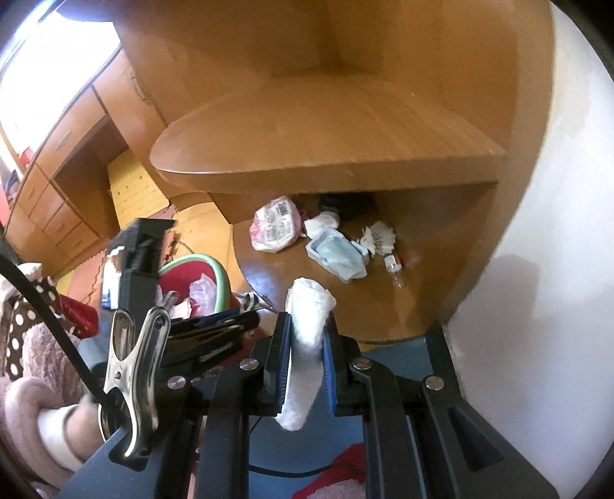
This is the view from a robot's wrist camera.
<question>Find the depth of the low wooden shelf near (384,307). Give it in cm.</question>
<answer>40.1 cm.</answer>
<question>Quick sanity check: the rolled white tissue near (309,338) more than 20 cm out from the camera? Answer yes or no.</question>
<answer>No.</answer>
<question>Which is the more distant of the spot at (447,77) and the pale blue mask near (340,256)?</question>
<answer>The pale blue mask near (340,256).</answer>
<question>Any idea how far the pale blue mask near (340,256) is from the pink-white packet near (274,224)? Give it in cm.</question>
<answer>20.1 cm.</answer>
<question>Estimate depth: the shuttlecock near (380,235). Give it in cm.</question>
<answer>42.2 cm.</answer>
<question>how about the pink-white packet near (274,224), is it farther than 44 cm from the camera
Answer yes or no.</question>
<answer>Yes.</answer>
